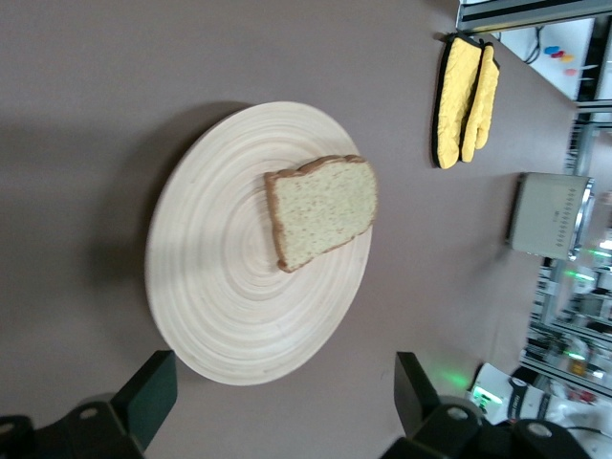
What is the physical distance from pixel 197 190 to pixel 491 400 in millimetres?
1240

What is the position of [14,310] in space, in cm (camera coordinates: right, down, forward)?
(-21.0, 5.5, 26.3)

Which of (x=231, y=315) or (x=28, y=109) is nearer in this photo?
(x=28, y=109)

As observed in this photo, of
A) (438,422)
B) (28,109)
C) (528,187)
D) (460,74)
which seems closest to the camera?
(438,422)

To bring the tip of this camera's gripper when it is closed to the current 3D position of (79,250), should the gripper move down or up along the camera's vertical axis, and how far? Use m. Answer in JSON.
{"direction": "up", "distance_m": 0.049}

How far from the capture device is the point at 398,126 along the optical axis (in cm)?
58.8

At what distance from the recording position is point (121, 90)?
28.7cm

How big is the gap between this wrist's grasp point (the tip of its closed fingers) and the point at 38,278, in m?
0.218

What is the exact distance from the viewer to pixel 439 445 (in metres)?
0.089

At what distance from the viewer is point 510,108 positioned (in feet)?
3.205

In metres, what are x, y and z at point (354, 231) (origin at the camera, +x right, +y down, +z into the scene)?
(0.058, -0.002, 0.473)

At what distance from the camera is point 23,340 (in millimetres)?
271

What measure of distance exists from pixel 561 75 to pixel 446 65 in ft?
3.286

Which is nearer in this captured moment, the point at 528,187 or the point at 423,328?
the point at 423,328

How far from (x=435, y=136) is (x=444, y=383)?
2.283 ft

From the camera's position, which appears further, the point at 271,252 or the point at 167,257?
the point at 271,252

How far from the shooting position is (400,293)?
2.314ft

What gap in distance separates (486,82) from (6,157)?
0.780m

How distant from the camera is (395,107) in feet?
1.872

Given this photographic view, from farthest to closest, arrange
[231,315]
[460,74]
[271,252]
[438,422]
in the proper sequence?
[460,74] > [271,252] > [231,315] > [438,422]

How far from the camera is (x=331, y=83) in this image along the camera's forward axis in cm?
45.9

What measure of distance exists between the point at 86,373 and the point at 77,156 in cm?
17.9

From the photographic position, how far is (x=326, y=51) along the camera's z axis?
441 mm

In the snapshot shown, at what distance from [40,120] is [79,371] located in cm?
19.8

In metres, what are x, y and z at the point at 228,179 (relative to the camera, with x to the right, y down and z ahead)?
(-0.078, -0.052, 0.355)

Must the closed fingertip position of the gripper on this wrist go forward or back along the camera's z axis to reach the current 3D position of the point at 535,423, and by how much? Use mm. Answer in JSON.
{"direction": "back", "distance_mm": 65}

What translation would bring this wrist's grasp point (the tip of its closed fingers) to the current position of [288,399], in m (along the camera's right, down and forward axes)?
(-0.019, 0.170, 0.354)
